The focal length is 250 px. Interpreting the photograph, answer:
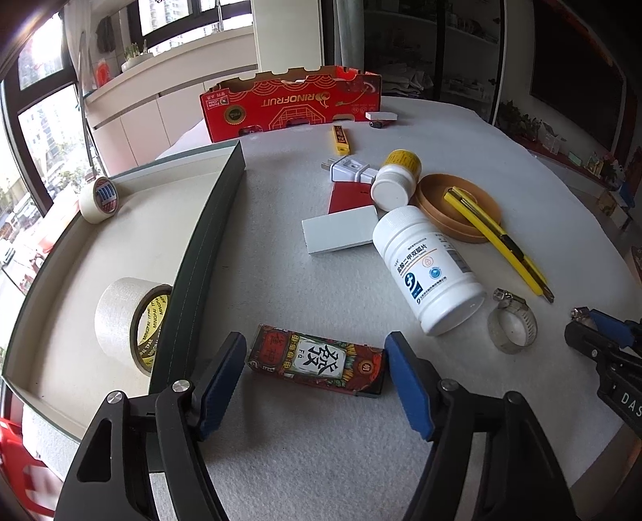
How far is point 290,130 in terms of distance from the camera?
33.6 cm

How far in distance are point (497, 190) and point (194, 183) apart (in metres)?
0.35

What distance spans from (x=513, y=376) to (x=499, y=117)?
202.2 centimetres

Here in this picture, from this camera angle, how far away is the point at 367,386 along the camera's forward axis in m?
0.10

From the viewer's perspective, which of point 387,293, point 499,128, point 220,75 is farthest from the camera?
point 499,128

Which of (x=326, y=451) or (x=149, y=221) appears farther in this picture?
(x=149, y=221)

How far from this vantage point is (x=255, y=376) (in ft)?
0.38

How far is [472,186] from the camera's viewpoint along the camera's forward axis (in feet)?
0.64

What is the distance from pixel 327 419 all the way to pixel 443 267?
0.294 ft

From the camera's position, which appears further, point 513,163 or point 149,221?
point 513,163

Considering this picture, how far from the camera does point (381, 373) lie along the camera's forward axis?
10.4 centimetres

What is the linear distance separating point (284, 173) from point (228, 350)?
0.652 ft

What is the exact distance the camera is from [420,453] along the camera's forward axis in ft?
0.28

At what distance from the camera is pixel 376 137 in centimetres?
30.4

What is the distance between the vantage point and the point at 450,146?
295 mm

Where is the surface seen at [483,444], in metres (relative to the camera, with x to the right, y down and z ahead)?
(0.085, 0.086, 0.080)

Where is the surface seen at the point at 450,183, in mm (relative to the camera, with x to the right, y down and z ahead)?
(130, -86, 200)

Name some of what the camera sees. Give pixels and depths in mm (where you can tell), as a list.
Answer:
- green-walled tray [205,249]: 150 mm
- red card box [317,363]: 108 mm
- red carton [289,104]: 315 mm
- yellow utility knife [498,237]: 145 mm
- yellow-capped bottle [395,180]: 166 mm
- brown round lid [437,225]
